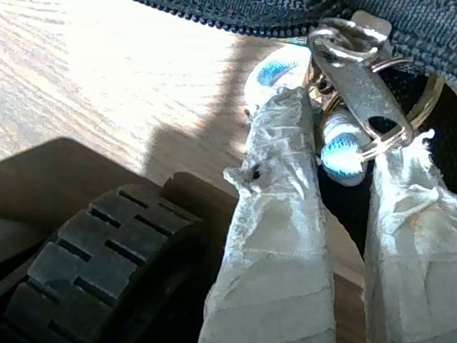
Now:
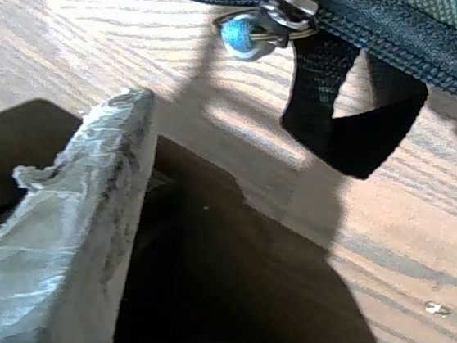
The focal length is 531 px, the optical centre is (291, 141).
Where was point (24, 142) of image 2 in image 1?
[48, 180]
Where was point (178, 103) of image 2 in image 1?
[202, 139]
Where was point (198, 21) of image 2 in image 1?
[221, 56]
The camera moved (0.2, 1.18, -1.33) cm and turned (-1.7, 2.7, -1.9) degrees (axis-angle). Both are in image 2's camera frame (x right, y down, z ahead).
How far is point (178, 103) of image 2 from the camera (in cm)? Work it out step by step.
Match in image 1: (202, 139)
Lens distortion: small
With the camera's turn undone = (202, 139) rotated by (1.7, -2.7, 1.9) degrees = (176, 120)
Disparity in y = 120 − 103 = 17 px
Pixels from centre = 120 − 141 = -21 px
Depth = (focal length × move down − pixels from centre × move ahead) ÷ disparity = (531 × 1.18 − (-21) × (-1.33)) ÷ 17 = (626.58 − 27.93) ÷ 17 = 598.65 ÷ 17 = 35.2 cm
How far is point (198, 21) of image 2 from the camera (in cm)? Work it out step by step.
Match in image 1: (221, 56)
Lens distortion: small
With the camera's turn undone = (221, 56) rotated by (1.7, -2.7, 1.9) degrees = (198, 36)
Disparity in y = 36 − 21 = 15 px
Pixels from centre = 36 − 141 = -105 px
Depth = (focal length × move down − pixels from centre × move ahead) ÷ disparity = (531 × 1.18 − (-105) × (-1.33)) ÷ 15 = (626.58 − 139.65) ÷ 15 = 486.93 ÷ 15 = 32.5 cm
